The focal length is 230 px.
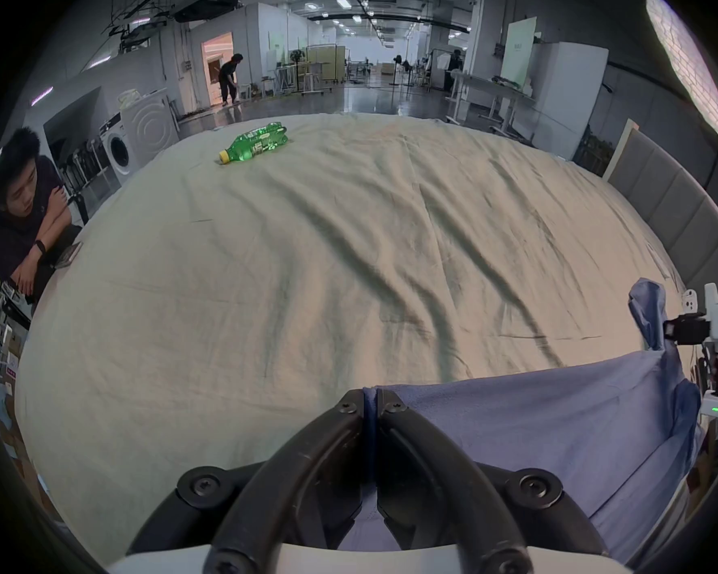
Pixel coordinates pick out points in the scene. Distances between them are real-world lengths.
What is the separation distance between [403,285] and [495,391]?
120mm

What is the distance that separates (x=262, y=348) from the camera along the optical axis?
17.0cm

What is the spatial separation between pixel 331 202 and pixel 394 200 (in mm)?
82

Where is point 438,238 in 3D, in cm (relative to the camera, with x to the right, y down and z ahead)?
(8.9, -5.5, 24.6)

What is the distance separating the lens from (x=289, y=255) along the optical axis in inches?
8.98

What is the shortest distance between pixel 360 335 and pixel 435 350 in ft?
0.199

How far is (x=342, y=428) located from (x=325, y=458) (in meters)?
0.015

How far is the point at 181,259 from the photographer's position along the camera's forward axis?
0.753ft

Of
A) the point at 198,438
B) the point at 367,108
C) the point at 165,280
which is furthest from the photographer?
the point at 367,108

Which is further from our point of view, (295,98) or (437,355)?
(295,98)

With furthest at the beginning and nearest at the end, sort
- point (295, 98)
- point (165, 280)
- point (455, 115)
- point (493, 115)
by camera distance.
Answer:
point (295, 98)
point (493, 115)
point (455, 115)
point (165, 280)

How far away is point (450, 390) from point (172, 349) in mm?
238

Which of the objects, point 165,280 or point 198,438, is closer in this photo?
point 198,438

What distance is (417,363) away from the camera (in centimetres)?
16.4

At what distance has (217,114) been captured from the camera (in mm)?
3453

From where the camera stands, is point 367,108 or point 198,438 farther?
point 367,108

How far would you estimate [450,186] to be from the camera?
32.2 centimetres

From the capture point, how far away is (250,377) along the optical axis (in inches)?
6.12

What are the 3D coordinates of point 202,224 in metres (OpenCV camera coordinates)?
(-0.217, -0.087, 0.268)

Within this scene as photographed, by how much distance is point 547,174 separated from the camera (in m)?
0.438

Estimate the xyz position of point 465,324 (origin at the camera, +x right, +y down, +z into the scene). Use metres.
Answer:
(0.091, 0.032, 0.183)

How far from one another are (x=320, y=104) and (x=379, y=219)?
404.7 cm

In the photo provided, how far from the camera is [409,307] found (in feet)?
0.628
